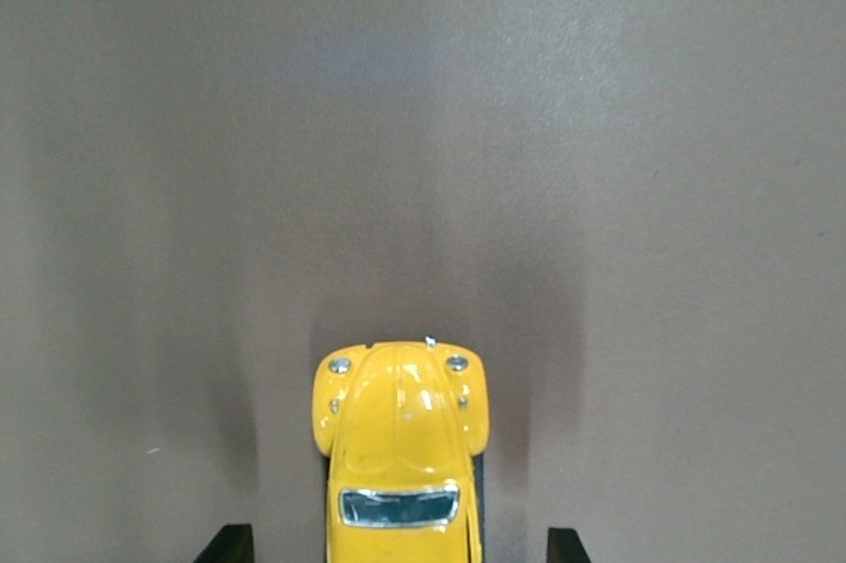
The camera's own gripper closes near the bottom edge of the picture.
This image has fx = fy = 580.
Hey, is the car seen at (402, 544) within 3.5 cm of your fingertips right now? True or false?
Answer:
true
